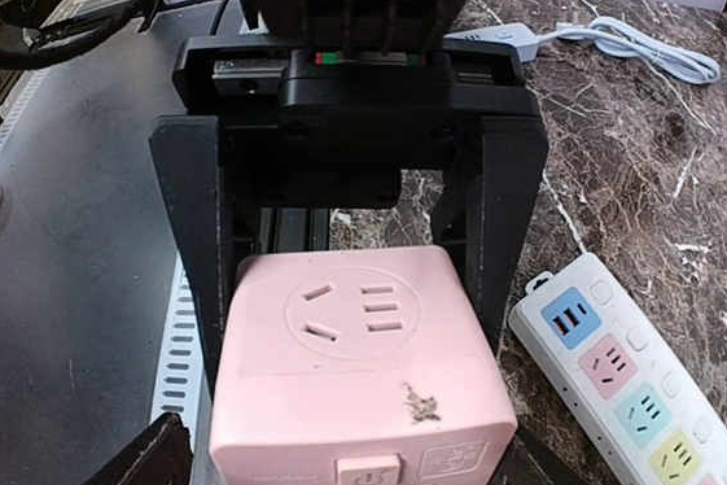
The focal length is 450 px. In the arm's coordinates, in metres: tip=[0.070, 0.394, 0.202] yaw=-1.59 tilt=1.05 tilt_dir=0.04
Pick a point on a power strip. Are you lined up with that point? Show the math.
Power strip: at (639, 405)
Where the gripper would land, going straight down: (339, 440)
Offset right in the image ≈ 0.174 m
Offset up in the image ≈ 0.014 m
Image right, in the arm's axes = (cos(yaw), sin(yaw)) = (cos(-1.59), sin(-1.59)) = (-0.019, -1.000)
Image up, in the arm's axes = (-sin(yaw), cos(yaw)) = (1.000, -0.019)
Move = offset right × image right + offset up × image up = 0.174 × (-0.019, -1.000) + 0.014 × (1.000, -0.019) = (0.011, -0.174) m
Target = tip + move = (0.070, 0.394) + (0.011, -0.174) = (0.081, 0.220) m
Length of the move = √(0.011² + (-0.174)²) = 0.174 m
Lined up (within 0.02 m)? 0.174 ≥ 0.02, so no
